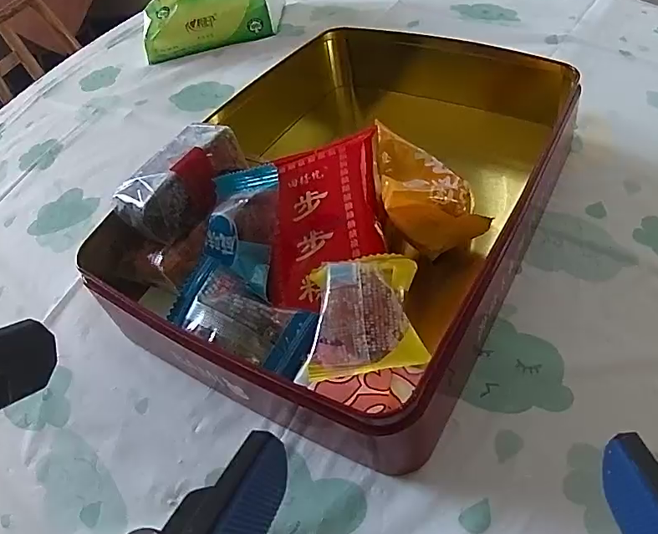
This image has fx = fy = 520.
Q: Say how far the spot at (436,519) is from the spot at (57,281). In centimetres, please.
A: approx. 26cm
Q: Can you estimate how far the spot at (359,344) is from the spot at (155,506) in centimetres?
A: approx. 11cm
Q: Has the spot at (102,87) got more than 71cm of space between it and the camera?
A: nope
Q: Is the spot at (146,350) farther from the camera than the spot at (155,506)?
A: yep
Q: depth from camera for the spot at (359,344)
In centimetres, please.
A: approx. 17cm
